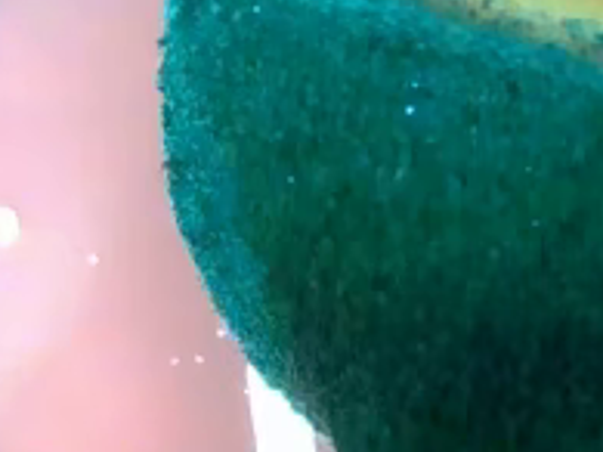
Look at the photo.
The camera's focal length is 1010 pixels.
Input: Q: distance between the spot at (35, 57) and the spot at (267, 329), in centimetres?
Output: 15.4 cm.
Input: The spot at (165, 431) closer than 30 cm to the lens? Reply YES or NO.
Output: YES.
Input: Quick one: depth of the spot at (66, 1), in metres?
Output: 0.211 m.
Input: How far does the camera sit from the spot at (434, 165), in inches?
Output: 2.7 in.
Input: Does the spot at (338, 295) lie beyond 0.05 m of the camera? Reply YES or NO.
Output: YES.
